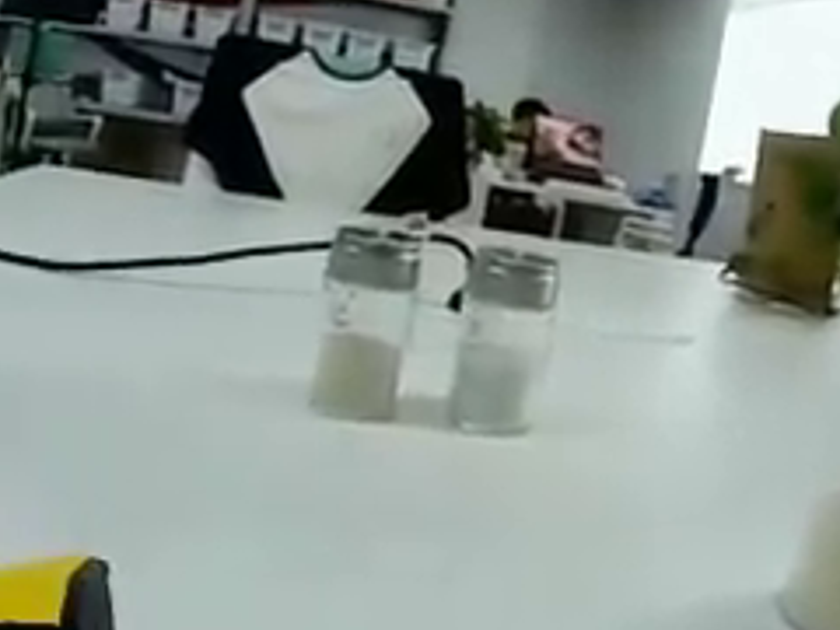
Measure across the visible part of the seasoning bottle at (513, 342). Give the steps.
True size ≈ 4.1 cm
Opposite edges: (463, 336), (546, 347)
Size in pixels = sqrt((546 - 463)^2 + (347 - 336)^2) = 84 px
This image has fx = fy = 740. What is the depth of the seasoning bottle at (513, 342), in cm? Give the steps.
Distance from the camera = focal length * true size / size in pixels = 740 * 4.1 / 84 = 36.1 cm
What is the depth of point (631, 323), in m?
0.70
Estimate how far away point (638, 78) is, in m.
5.12
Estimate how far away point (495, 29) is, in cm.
511.7
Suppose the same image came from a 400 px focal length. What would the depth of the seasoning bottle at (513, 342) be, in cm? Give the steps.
Distance from the camera = focal length * true size / size in pixels = 400 * 4.1 / 84 = 19.5 cm
